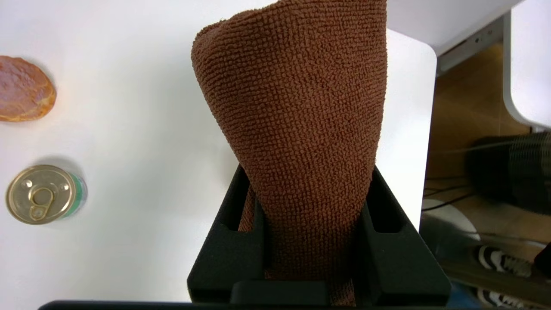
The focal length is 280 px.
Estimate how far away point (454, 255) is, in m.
1.275
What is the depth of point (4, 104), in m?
0.305
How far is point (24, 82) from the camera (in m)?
0.312
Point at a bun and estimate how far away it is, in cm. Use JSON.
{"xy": [27, 91], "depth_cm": 31.5}
